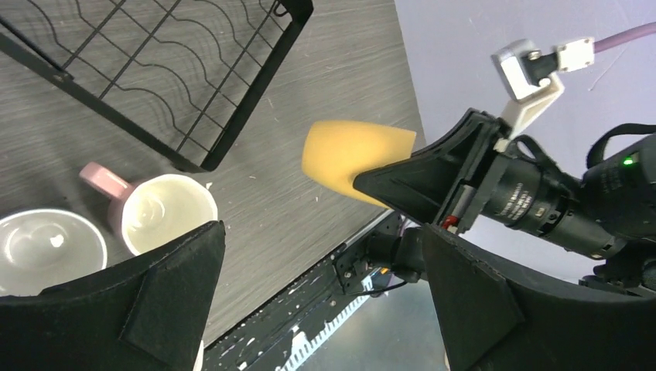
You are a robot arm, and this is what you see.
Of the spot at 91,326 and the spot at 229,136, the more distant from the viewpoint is the spot at 229,136.
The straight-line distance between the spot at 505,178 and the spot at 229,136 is 29.1 centimeters.
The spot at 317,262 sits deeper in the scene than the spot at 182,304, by 45.8 centimeters.
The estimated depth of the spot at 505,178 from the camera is 25.3 centimeters.
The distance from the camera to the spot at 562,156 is 63.5 centimeters.
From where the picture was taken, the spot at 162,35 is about 37.3 centimeters away.
